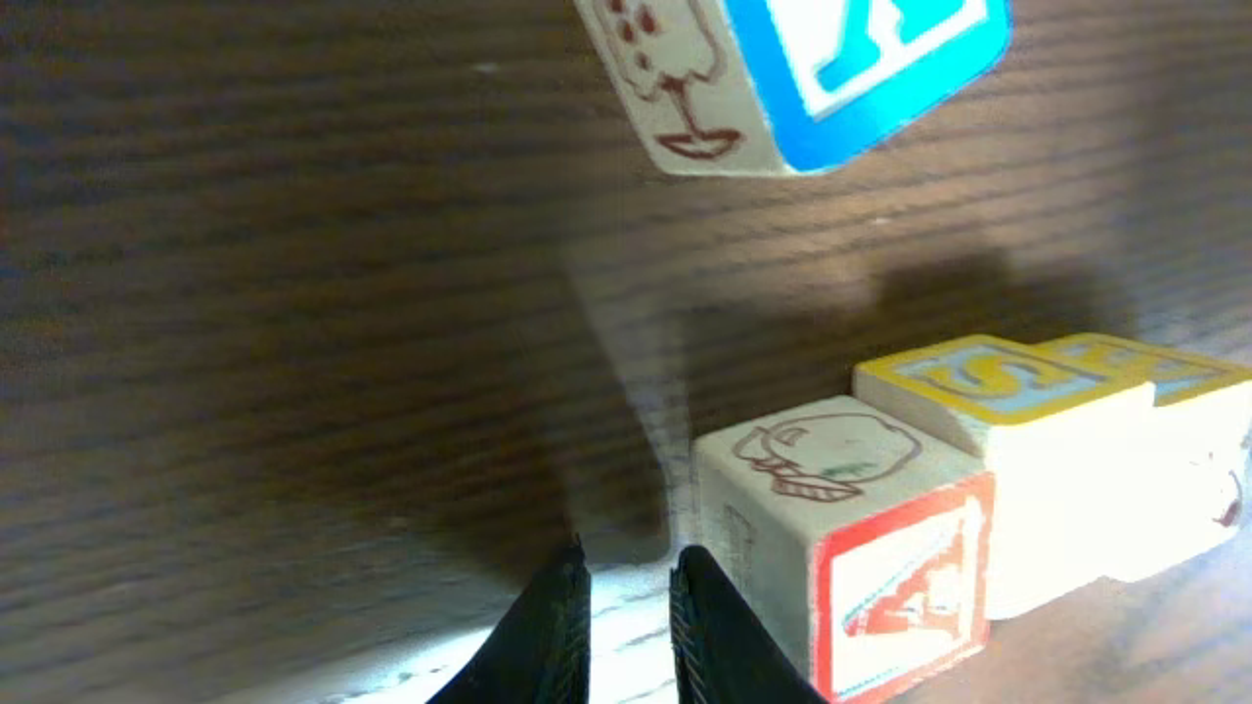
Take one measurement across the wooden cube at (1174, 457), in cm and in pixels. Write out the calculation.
True span ≈ 3.8 cm
Edges: (1140, 343), (1203, 550)
Apparent span = √((1203 − 1140)² + (550 − 343)²) = 216 px
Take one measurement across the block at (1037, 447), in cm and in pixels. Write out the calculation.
True span ≈ 4.1 cm
Edges: (971, 336), (1106, 560)
Apparent span = √((1106 − 971)² + (560 − 336)²) = 262 px
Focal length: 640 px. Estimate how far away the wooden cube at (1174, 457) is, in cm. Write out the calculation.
Depth = focal length × true span / apparent span = 640 × 3.8 / 216 = 11.3 cm
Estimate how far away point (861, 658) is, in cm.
8.3
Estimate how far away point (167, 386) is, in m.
0.070
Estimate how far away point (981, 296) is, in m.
0.114
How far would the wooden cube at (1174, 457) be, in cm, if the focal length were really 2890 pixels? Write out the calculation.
Depth = focal length × true span / apparent span = 2890 × 3.8 / 216 = 50.8 cm
